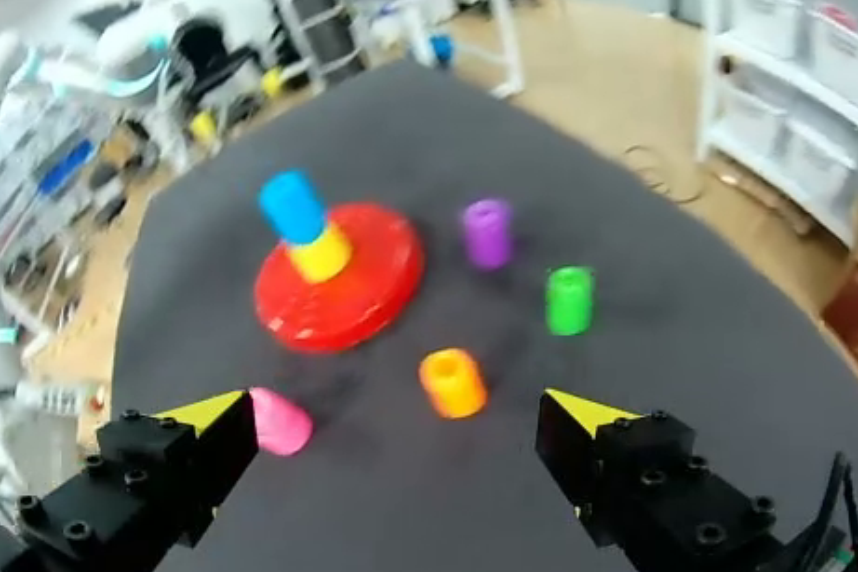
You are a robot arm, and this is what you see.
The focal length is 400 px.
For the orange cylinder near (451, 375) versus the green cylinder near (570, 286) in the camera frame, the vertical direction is down.
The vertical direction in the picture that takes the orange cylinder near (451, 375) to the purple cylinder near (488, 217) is up.
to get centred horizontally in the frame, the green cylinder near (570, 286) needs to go left.
